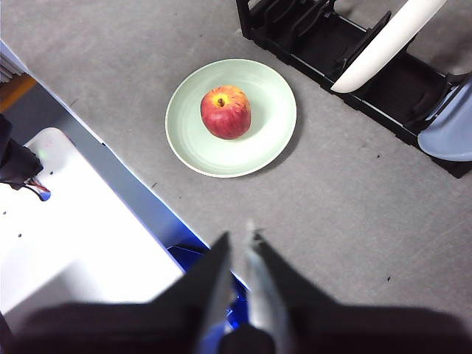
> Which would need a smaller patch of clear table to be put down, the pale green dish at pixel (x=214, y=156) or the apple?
the apple
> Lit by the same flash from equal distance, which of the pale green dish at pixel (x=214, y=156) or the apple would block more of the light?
the pale green dish
